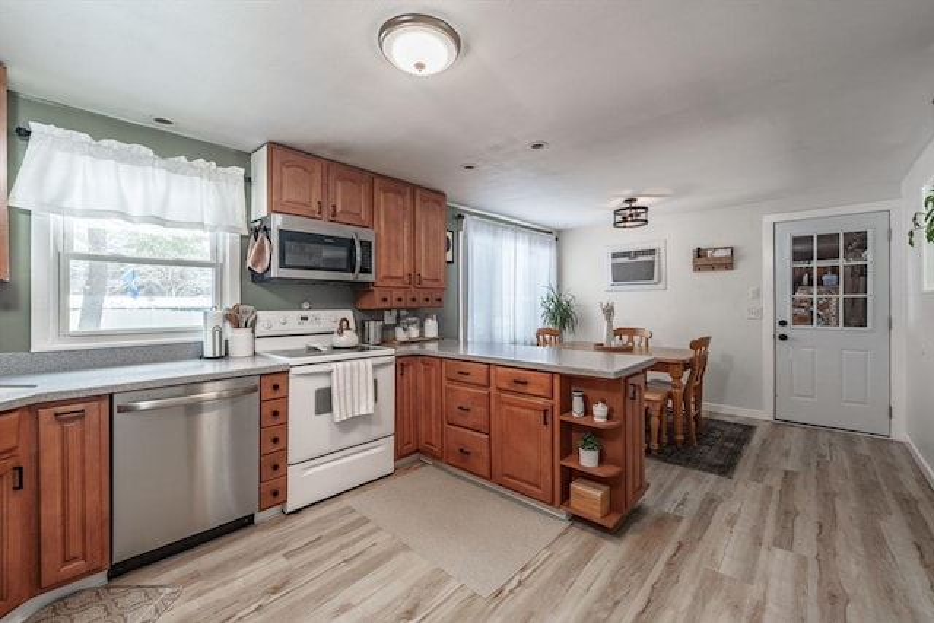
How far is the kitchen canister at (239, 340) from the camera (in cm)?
263.5
